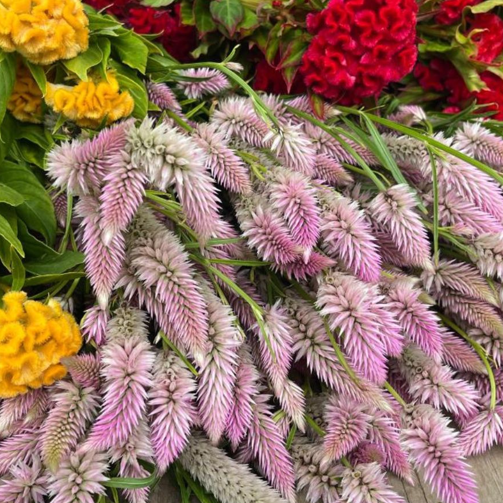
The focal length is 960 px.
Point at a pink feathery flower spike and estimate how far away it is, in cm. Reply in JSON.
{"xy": [218, 367], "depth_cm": 62.3}
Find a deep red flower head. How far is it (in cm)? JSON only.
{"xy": [361, 38], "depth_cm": 74.8}
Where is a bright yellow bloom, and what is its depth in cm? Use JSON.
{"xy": [34, 20], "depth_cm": 62.2}
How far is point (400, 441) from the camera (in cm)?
66.6
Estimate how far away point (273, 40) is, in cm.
79.3
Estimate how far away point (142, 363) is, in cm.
61.6
